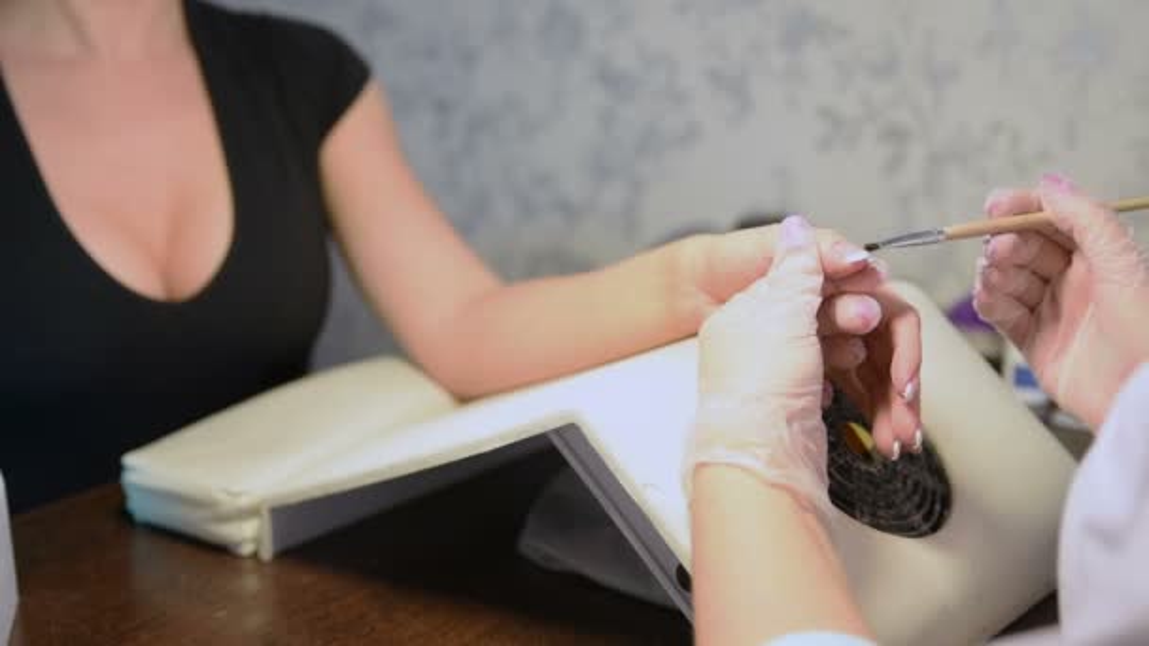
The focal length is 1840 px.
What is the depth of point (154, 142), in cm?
151.1
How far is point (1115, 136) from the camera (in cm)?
145.4
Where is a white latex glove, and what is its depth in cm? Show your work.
Position in the image: (768, 378)
Edges: (760, 476), (787, 220)
Apparent size = sqrt((787 - 760)**2 + (476 - 220)**2) = 257 px
True size ~ 14.8 cm
Depth = focal length * true size / apparent size = 1840 * 14.8 / 257 = 106.0 cm
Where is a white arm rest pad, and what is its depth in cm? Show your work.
Position in the image: (274, 441)
Edges: (131, 501), (429, 380)
Apparent size = sqrt((429 - 131)**2 + (501 - 380)**2) = 322 px
True size ~ 23.1 cm
Depth = focal length * true size / apparent size = 1840 * 23.1 / 322 = 132.0 cm
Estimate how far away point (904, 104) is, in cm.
153.5
